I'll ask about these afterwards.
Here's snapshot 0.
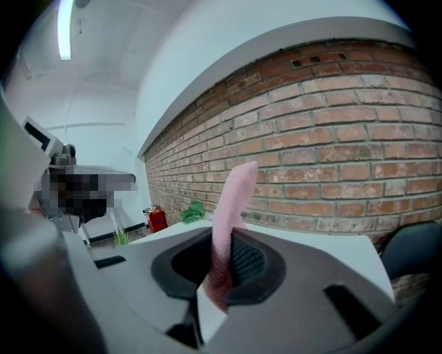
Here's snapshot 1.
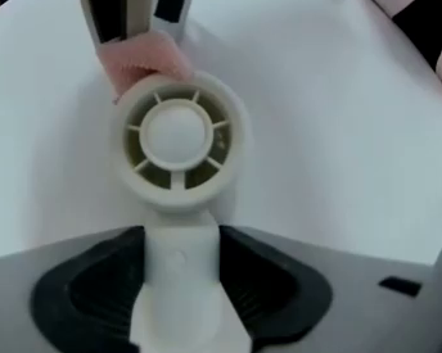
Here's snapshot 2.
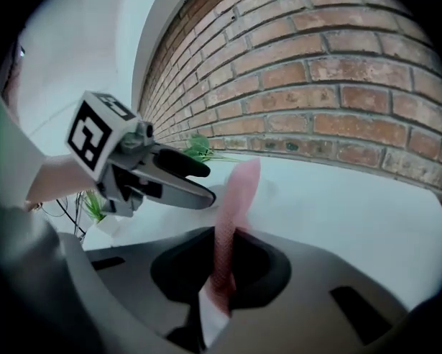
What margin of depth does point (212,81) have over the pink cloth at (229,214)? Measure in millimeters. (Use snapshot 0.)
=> 299mm behind.
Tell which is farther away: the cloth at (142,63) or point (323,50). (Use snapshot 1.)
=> Point (323,50) is further.
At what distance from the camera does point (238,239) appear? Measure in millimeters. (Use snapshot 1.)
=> I'd estimate 88mm.
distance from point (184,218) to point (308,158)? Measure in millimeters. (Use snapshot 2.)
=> They're about 317mm apart.
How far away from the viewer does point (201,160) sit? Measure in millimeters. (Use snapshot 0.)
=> Maybe 603mm.
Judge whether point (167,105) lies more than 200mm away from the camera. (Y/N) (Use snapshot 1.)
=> N.
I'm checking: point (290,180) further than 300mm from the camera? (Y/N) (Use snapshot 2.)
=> N.
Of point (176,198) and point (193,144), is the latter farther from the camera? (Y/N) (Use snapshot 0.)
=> N.
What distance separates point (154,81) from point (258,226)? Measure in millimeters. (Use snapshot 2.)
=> About 1027mm apart.
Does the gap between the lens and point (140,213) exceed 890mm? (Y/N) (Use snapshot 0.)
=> Y.
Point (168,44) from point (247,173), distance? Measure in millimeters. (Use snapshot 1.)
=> Around 89mm.
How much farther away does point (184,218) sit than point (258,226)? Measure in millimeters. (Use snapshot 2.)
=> My estimate is 49mm.
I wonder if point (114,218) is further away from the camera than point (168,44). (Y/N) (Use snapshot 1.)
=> Y.
